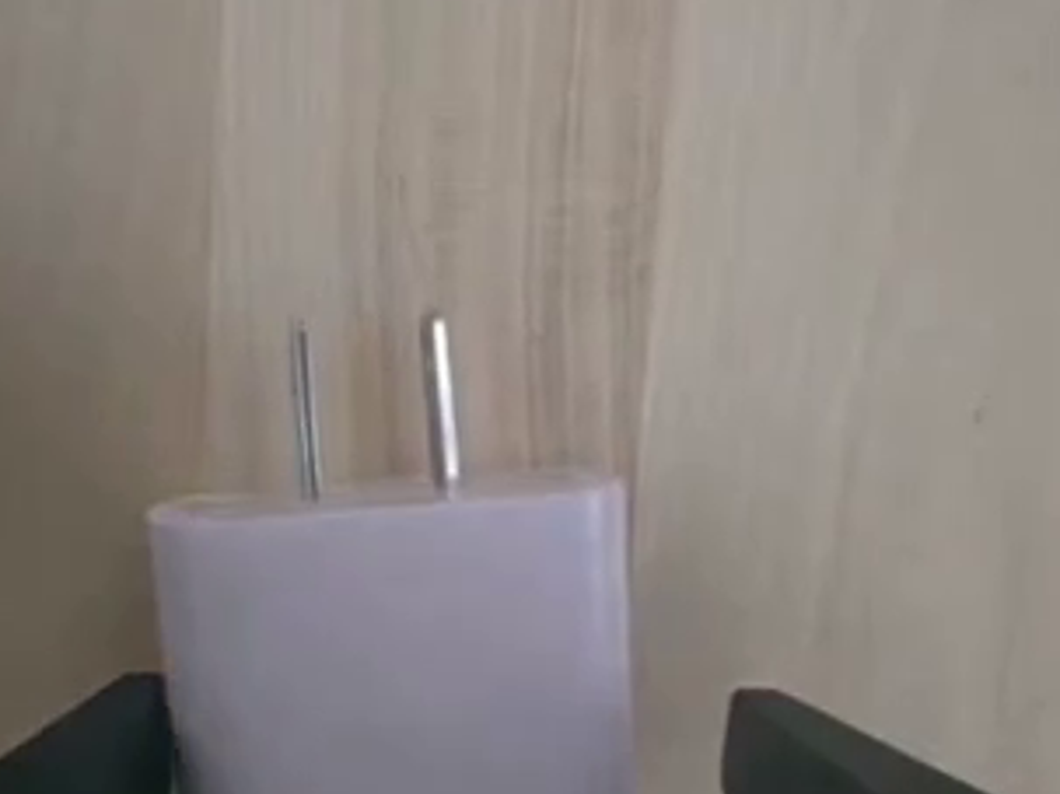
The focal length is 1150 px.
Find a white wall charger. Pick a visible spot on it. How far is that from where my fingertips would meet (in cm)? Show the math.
Where the fingertips would meet: pixel (495, 750), depth ≈ 10.9 cm
White wall charger: pixel (397, 729), depth ≈ 9.4 cm
Ahead = object depth − fingertip depth = 9.4 − 10.9 = -1.5 cm
Right of the fingertips ≈ -0.9 cm
Down from the fingertips ≈ -0.4 cm
Straight-line distance = √(ahead² + right² + down²) = √((-1.5)² + (-0.9)² + (-0.4)²) = 1.8 cm
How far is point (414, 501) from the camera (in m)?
0.095
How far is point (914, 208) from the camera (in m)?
0.123
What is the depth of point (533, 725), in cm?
9.5
